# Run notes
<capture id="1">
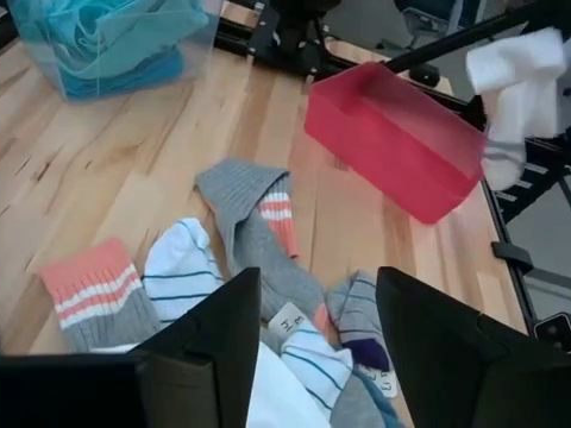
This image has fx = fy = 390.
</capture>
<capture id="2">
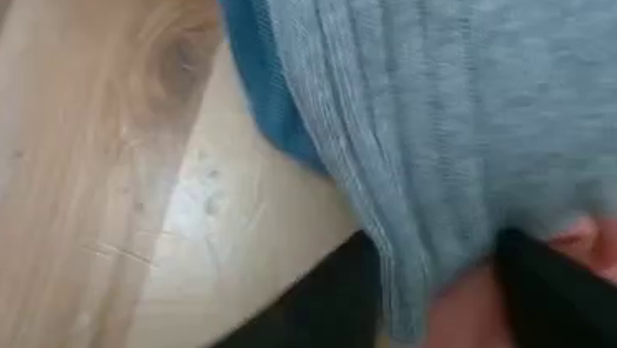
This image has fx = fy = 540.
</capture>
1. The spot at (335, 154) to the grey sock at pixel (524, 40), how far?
1.5 in
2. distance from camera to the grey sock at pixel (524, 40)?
3.6 in
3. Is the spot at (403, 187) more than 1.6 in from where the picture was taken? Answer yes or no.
yes
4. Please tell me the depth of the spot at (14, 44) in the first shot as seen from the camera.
20.3 in
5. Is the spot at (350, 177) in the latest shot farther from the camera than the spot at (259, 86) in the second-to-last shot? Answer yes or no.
no
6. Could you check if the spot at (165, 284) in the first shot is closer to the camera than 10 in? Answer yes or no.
no
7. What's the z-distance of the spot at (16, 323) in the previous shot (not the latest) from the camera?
12.0 in
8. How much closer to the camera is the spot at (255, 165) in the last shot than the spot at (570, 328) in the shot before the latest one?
11.7 in
